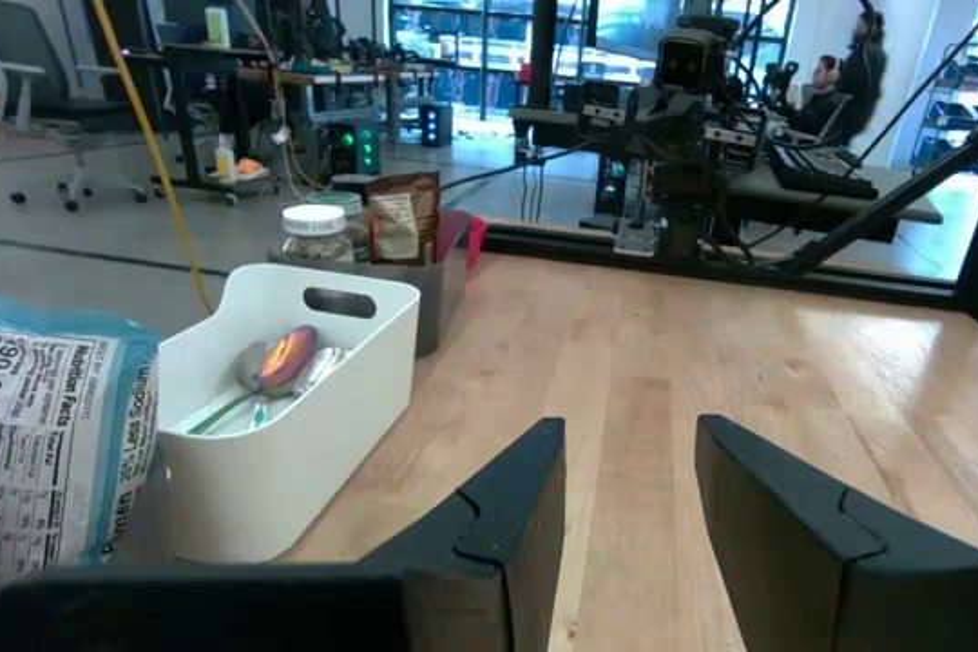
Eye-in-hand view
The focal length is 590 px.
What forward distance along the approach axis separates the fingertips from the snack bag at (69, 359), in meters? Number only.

0.087

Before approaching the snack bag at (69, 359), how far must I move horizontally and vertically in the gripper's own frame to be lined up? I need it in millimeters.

left: 183, down: 22

